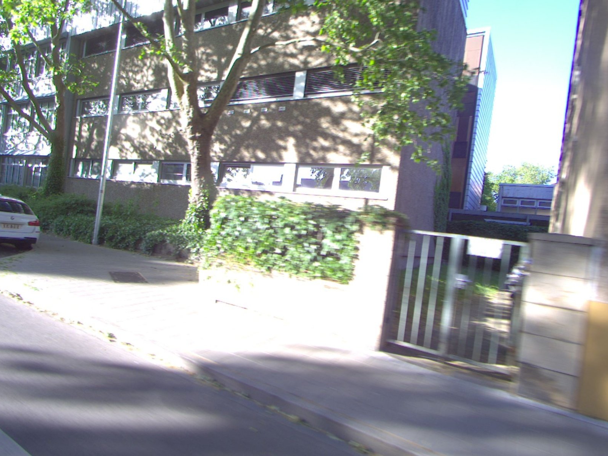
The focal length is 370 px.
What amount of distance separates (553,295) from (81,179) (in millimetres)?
26137

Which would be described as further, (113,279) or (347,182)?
(347,182)

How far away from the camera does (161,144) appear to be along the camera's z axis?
20.0m

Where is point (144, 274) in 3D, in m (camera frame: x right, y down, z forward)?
(-3.58, 1.00, 8.33)

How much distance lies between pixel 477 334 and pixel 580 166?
307 centimetres

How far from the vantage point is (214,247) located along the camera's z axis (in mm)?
6166

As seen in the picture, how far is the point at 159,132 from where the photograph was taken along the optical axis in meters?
20.1

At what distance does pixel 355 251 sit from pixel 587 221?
2723 mm

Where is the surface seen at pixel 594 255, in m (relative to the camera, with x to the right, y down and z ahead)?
(2.82, 0.26, 3.70)

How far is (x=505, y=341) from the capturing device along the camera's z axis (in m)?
6.25

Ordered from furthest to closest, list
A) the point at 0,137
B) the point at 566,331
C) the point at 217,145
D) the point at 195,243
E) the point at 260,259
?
the point at 0,137
the point at 217,145
the point at 195,243
the point at 260,259
the point at 566,331

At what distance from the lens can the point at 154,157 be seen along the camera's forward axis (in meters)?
20.2

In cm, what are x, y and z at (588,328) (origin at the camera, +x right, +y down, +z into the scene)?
(277, 95, 368)

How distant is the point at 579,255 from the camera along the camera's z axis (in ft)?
12.3

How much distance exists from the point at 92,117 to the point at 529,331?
2624 centimetres

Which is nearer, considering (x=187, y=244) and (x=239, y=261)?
(x=239, y=261)

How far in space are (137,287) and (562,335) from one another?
6531mm

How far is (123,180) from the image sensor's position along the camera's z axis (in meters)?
21.8

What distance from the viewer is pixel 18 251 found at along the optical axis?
10.5 m

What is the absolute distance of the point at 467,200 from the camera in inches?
1130

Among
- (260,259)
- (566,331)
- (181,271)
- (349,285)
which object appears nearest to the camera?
(566,331)

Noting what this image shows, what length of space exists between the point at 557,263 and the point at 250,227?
156 inches

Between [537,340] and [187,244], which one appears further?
[187,244]
